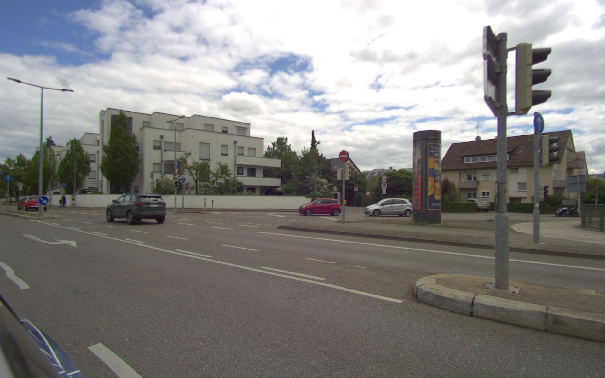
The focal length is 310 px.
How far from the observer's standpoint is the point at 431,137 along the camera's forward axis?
53.7 feet

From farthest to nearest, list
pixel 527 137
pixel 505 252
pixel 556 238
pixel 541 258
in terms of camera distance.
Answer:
pixel 527 137
pixel 556 238
pixel 505 252
pixel 541 258

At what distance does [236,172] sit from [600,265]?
41.3 meters

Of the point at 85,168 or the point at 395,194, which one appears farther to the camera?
the point at 85,168

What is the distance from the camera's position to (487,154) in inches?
1855

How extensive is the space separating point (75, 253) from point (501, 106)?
9.53m

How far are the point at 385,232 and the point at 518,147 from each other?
149 ft

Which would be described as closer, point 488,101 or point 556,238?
point 488,101

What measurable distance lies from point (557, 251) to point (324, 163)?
1389 inches

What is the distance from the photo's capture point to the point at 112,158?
124 ft

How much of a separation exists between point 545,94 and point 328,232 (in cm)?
985

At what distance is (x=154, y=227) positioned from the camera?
15.4 metres

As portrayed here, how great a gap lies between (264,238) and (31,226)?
11.9 metres

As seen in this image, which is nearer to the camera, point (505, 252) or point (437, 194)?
point (505, 252)

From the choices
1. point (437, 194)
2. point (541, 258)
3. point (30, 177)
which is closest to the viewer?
point (541, 258)

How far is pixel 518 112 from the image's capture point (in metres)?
4.10

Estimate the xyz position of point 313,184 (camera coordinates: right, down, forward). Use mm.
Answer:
(1843, -425, 37798)

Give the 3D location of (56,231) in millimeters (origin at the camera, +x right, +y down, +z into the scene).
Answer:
(-9793, 1746, 12772)

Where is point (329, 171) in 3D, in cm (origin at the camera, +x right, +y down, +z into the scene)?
(437, -214, 4298)

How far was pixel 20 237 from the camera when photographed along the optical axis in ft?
36.5

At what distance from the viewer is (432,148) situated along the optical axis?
16346 millimetres

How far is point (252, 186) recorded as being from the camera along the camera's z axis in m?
46.7

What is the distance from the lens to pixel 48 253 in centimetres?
815
